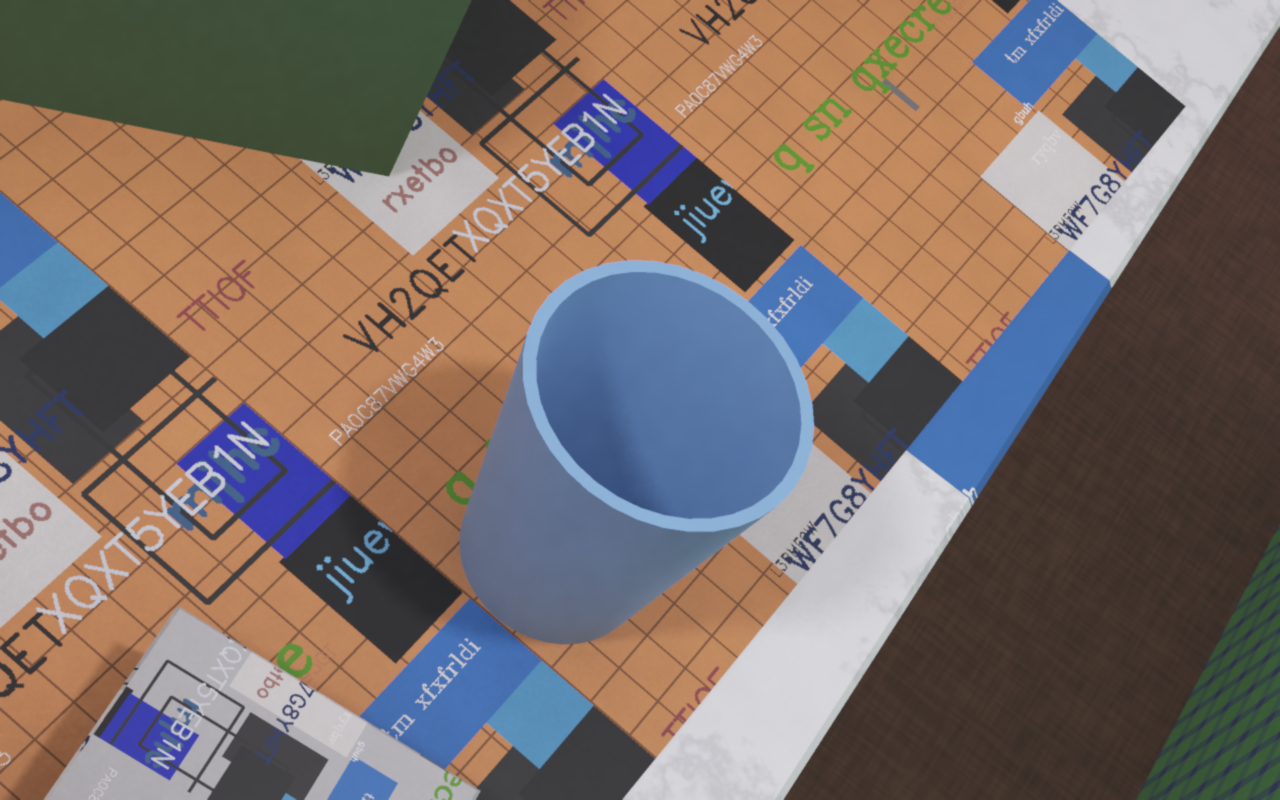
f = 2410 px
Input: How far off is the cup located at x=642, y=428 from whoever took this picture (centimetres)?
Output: 57.1 cm
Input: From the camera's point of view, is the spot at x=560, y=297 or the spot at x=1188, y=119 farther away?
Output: the spot at x=1188, y=119
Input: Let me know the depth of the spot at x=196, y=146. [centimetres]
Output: 60.4 cm
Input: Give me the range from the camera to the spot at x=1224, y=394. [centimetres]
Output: 193.6 cm
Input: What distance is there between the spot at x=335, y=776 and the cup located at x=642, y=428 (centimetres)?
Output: 11.8 cm
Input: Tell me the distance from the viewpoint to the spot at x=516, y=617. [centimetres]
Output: 56.1 cm
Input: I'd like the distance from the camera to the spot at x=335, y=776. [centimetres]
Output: 50.2 cm
